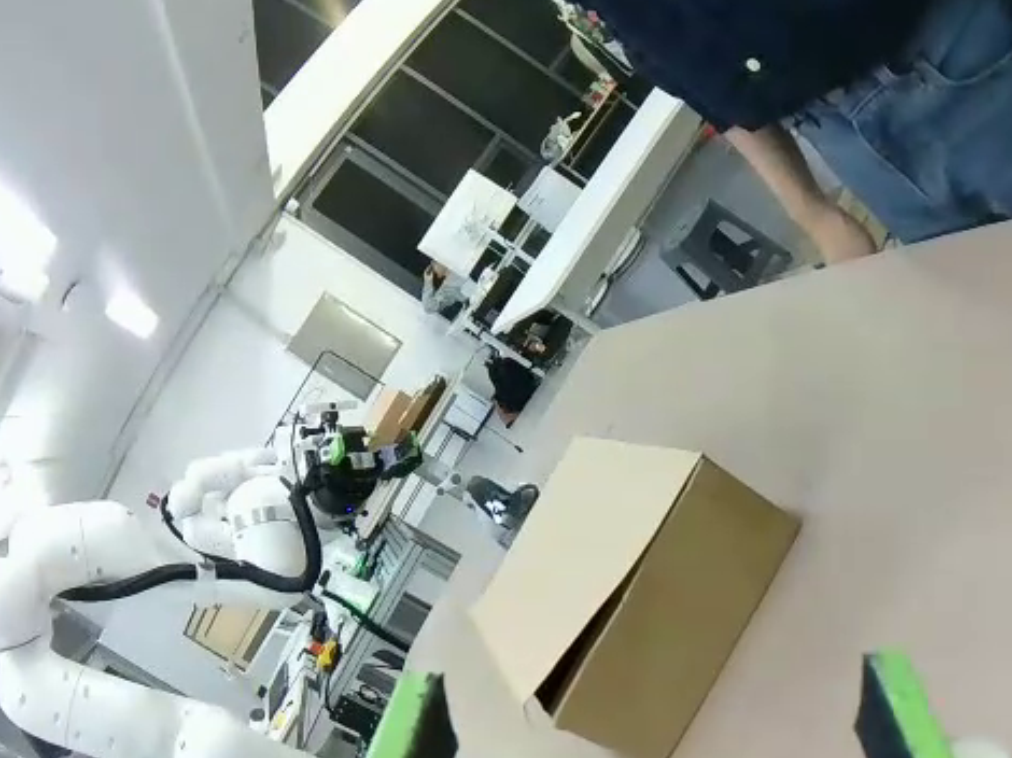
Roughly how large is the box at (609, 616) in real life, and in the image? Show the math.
Actual size ≈ 17.7 cm
Opposite edges: (552, 718), (701, 457)
Size in pixels = √((701 - 552)² + (718 - 457)²) = 301 px
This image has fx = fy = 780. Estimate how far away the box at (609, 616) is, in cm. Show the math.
Distance from the camera = focal length × actual size / size in pixels = 780 × 17.7 / 301 = 45.9 cm
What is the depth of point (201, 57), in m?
2.83
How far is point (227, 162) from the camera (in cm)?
407.4
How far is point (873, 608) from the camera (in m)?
0.39
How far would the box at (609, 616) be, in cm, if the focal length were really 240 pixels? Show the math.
Distance from the camera = focal length × actual size / size in pixels = 240 × 17.7 / 301 = 14.1 cm
